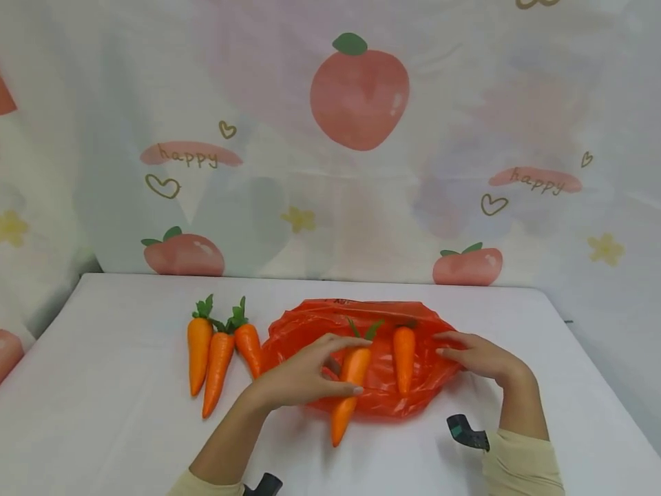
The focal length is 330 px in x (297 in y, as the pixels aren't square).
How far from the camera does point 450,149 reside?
0.561m

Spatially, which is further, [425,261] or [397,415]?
[425,261]

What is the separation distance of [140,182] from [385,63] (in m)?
0.459

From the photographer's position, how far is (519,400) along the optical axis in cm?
40.8

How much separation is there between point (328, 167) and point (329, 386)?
37.6cm

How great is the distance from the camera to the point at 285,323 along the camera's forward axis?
1.700ft

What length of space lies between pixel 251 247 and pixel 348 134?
1.063 feet

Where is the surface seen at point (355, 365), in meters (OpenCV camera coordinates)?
(0.035, 0.183, 0.462)

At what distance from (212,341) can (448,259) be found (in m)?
0.502

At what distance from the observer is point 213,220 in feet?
2.163

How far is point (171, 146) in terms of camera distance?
1.828 feet

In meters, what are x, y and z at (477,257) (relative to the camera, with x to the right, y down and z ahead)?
(0.322, 0.024, 0.711)

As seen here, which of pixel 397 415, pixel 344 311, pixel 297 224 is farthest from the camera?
pixel 297 224

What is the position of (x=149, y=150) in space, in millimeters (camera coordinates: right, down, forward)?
(-298, -179, 565)

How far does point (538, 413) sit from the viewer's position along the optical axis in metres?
0.405

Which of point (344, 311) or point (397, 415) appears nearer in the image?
point (397, 415)

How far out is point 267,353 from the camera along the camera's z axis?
0.494 metres

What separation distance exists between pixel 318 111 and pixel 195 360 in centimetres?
47.6

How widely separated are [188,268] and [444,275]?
1.844 ft

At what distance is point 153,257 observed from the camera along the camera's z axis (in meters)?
0.704

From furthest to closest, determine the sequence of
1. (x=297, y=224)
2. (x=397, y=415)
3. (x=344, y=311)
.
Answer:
(x=297, y=224) > (x=344, y=311) > (x=397, y=415)

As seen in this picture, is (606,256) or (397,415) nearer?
(397,415)

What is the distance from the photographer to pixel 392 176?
584 mm
